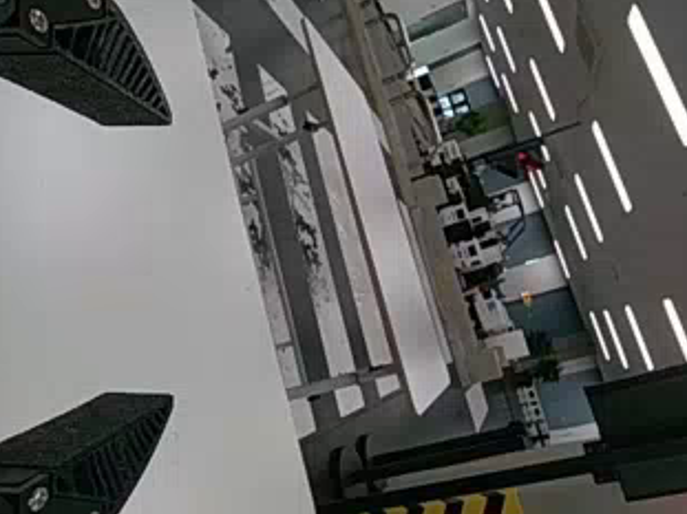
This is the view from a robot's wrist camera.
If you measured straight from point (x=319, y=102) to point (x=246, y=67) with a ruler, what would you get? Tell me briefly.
approx 1.38 meters
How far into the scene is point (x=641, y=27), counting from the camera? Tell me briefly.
About 3.94 meters.
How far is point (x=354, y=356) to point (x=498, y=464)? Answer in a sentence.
The distance is about 1.06 meters.
